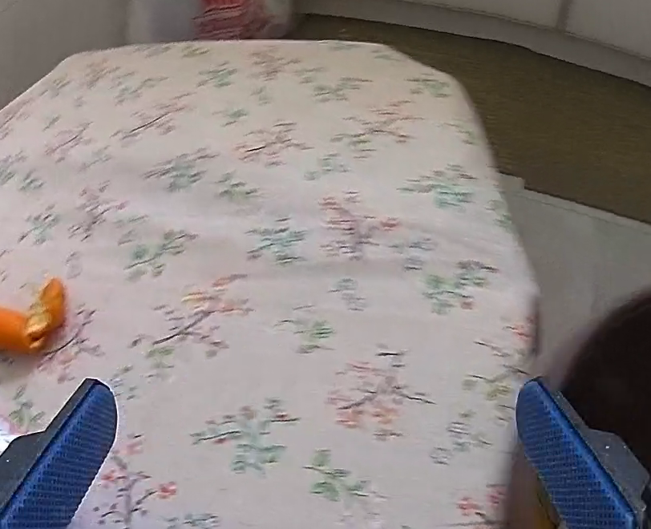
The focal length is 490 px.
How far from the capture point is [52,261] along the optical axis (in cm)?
33.3

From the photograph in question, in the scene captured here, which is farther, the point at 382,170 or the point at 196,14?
the point at 196,14

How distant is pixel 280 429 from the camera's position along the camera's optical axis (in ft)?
0.85

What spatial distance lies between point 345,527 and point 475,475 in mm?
73

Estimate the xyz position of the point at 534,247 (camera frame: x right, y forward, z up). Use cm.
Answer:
(28.1, 62.6, 2.2)

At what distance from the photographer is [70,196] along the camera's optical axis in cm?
36.9

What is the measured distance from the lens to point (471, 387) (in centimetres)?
26.7

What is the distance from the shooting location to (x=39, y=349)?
0.957 ft

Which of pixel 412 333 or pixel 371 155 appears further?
pixel 371 155

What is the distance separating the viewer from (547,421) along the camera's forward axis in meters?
0.09

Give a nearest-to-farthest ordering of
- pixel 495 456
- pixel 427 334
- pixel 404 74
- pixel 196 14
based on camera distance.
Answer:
1. pixel 495 456
2. pixel 427 334
3. pixel 404 74
4. pixel 196 14

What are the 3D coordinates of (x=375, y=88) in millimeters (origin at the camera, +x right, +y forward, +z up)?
(45, 420, 156)

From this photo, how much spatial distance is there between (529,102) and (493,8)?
0.20 meters

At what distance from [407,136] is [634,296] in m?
0.21

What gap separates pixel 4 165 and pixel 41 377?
24.5 cm

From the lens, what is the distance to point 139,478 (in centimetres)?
24.5

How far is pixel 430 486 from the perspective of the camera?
0.24 meters

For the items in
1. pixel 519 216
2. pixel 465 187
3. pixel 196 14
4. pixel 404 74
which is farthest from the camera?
pixel 196 14

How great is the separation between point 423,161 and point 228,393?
0.726ft

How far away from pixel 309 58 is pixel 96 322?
31.3 centimetres

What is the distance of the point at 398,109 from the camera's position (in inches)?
15.88

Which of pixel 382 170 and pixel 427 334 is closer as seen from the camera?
pixel 427 334

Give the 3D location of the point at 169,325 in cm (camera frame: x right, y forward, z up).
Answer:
(-9.8, 29.9, -3.9)
